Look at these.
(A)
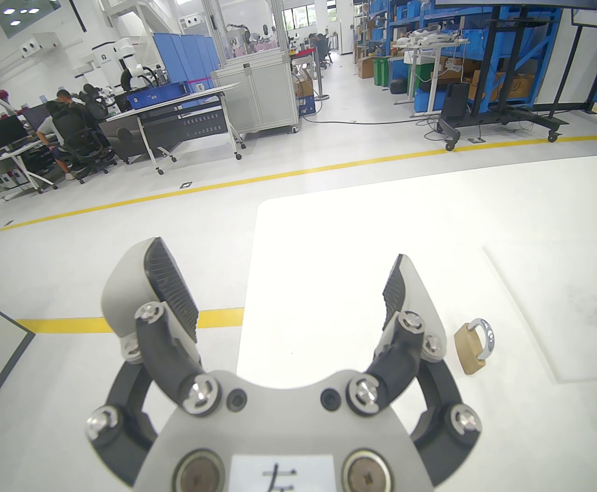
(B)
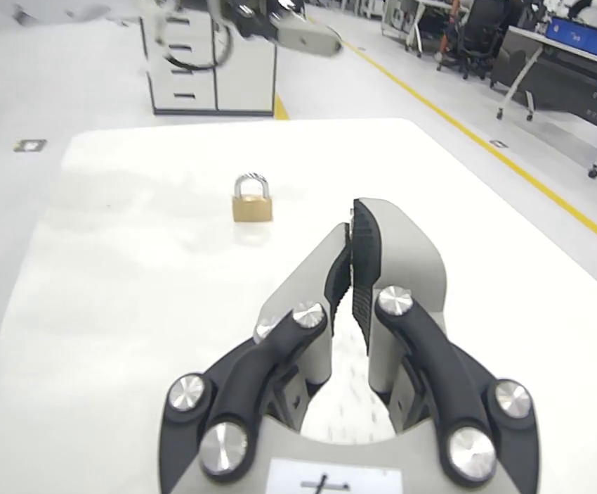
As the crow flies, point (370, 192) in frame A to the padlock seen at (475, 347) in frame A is 1.1 ft.
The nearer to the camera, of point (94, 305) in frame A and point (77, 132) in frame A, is point (94, 305) in frame A.
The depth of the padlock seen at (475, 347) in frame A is 0.7 ft.
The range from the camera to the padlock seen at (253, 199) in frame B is 1.3 ft.
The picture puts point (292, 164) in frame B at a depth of 1.7 ft.
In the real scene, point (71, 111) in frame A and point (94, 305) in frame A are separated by 11.3 ft, point to point.
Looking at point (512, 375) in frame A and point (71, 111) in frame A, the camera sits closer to point (512, 375) in frame A.
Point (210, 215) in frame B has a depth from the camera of 1.4 ft.
